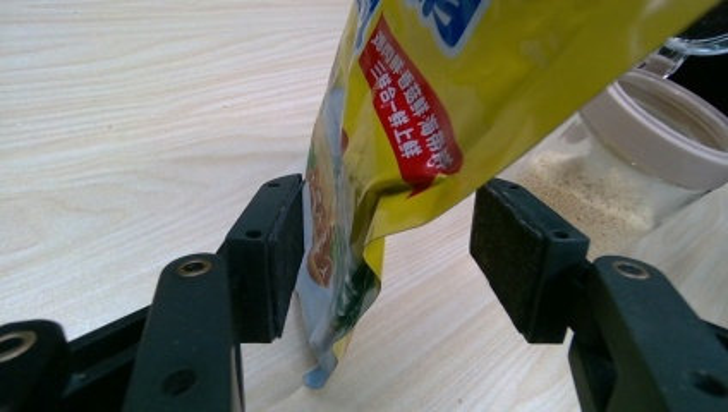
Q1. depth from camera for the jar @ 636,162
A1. 6.9 inches

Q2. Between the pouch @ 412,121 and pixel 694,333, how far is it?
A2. 2.1 inches

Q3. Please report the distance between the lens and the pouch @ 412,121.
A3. 2.4 inches

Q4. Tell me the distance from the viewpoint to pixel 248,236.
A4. 3.0 inches

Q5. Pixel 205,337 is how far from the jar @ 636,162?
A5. 7.8 inches

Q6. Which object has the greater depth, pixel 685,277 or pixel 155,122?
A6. pixel 685,277

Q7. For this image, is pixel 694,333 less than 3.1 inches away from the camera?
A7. yes

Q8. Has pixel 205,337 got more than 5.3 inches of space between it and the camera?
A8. no

